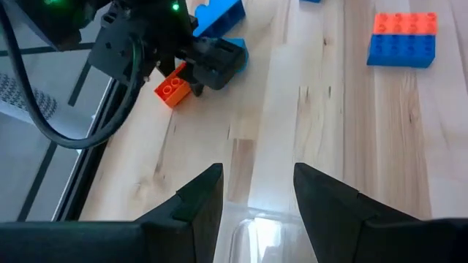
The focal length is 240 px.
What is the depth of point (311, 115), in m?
0.29
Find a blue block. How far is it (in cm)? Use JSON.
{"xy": [397, 50], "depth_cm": 26.6}
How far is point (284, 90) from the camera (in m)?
0.31
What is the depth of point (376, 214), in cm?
6.0
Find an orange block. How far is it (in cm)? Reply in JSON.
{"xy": [395, 23], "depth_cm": 28.0}
